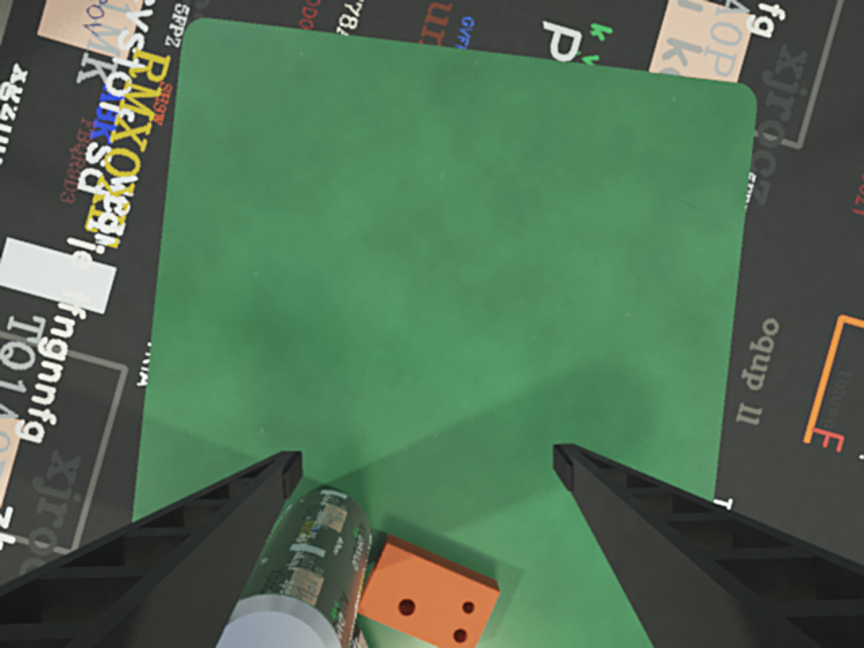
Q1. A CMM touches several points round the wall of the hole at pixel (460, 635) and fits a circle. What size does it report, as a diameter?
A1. about 0.008 metres

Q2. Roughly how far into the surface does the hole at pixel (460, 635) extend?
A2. about 0.008 metres

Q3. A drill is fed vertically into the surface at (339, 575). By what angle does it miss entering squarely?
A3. about 90°

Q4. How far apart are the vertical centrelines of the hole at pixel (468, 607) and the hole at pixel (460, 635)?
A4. about 0.017 metres

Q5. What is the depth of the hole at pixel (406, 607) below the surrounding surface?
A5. about 0.011 metres

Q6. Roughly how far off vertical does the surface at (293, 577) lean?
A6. about 0°

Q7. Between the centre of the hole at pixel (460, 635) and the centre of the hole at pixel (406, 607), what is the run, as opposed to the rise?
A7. about 0.035 metres

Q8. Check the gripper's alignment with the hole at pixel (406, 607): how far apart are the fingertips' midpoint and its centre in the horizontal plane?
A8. about 0.125 metres

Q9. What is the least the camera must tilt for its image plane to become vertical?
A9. about 88°

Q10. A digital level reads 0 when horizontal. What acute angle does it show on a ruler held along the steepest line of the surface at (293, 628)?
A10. about 0°

